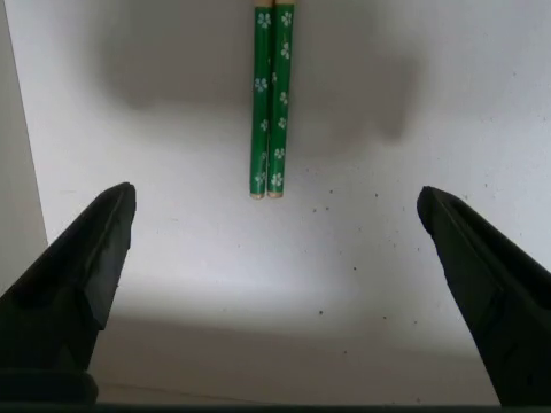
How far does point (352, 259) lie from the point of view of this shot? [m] 0.183 m
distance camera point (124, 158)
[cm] 17.0 cm
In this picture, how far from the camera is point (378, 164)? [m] 0.166 m
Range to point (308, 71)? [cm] 15.3 cm
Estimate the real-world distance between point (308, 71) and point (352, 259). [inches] 3.5 in
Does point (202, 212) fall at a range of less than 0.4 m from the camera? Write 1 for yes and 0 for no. 1
